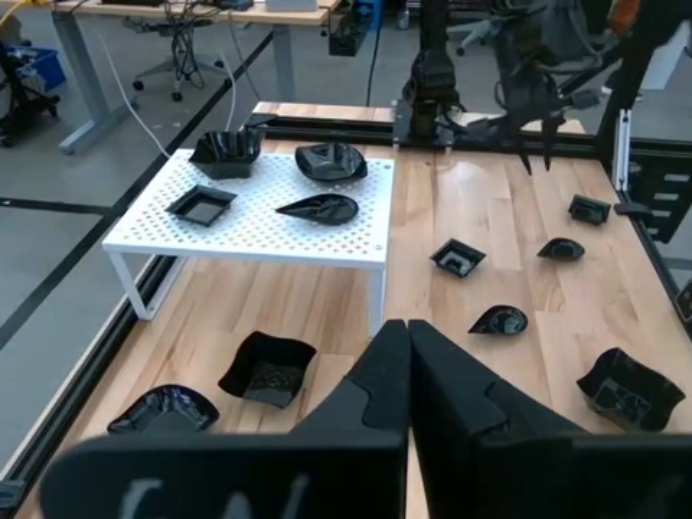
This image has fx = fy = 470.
Q1. Edge to edge, how wide is the glossy black dish @ (265,375)?
a) 4.6 cm
b) 2.5 cm
c) 8.3 cm
d) 15.1 cm
A1. c) 8.3 cm

Q2. Give an estimate of the distance between the glossy black dish @ (265,375) and the glossy black polygonal mini plate @ (630,394).
a) 56.9 cm
b) 40.4 cm
c) 80.0 cm
d) 28.7 cm
A2. b) 40.4 cm

